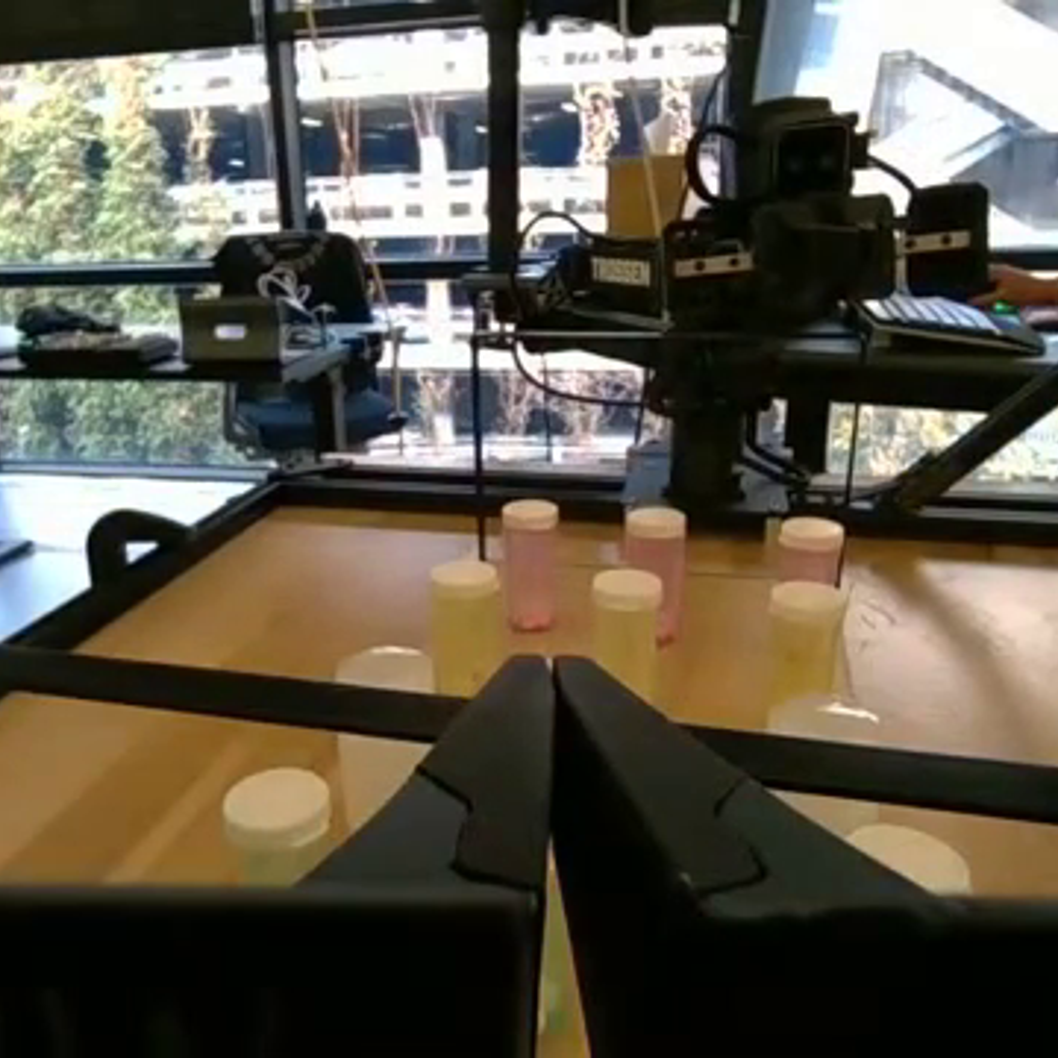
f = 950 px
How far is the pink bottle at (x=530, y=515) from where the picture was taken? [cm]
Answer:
About 46.1 cm.
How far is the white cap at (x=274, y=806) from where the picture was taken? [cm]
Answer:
About 23.8 cm.
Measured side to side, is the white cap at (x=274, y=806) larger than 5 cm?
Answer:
No.
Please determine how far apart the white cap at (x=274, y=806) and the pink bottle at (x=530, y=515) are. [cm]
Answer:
About 24.9 cm.
